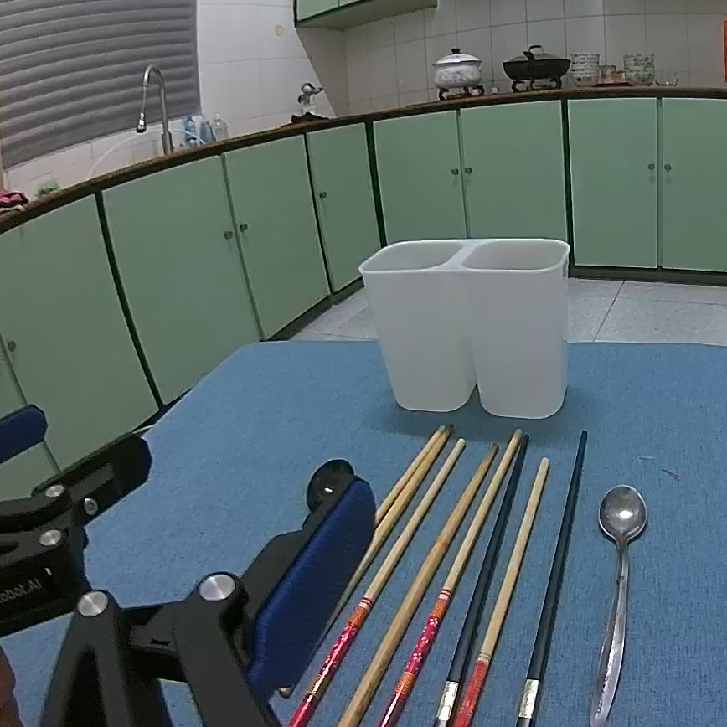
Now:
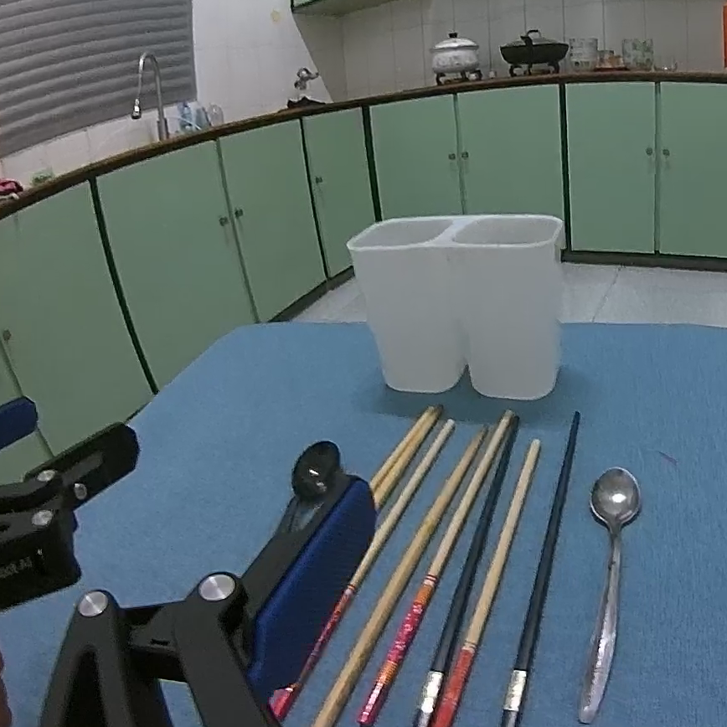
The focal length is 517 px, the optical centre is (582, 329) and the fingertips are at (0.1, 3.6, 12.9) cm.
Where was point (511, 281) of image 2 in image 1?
[519, 304]
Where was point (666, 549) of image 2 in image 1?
[666, 557]
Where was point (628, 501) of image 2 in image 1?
[634, 517]
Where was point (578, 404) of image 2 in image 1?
[584, 423]
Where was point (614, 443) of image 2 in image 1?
[617, 453]
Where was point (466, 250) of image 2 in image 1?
[476, 274]
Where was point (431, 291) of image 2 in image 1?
[441, 314]
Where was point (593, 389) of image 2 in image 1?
[598, 405]
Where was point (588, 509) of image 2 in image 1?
[596, 525]
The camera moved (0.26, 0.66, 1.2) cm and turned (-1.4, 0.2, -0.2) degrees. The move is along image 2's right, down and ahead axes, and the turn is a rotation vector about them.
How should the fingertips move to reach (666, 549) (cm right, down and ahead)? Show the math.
Same point in image 1: (666, 557)
Lens distortion: too large to triangulate
Depth by eye ≈ 25.3 cm
Right of the camera ≈ 4.5 cm
Down from the camera ≈ 11.6 cm
From the fingertips = (right, down, depth) − fingertips = (4.5, 11.6, 25.3) − (0.1, 3.6, 12.9) = (4.4, 8.0, 12.4) cm
Would closing now pinch that exact spot? no
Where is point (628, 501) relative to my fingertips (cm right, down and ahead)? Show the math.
Same point in image 1: (634, 517)
Lens distortion: small
Corrected for the turn = (634, 517) rotated by (1.4, -0.2, 0.2) degrees = (631, 503)
Disparity in x = 631 − 628 = 3 px, too small to triangulate
Depth by eye ≈ 27.8 cm
Right of the camera ≈ 2.6 cm
Down from the camera ≈ 9.6 cm
From the fingertips = (right, down, depth) − fingertips = (2.6, 9.6, 27.8) − (0.1, 3.6, 12.9) = (2.5, 6.0, 14.9) cm
Would closing now pinch that exact spot? no
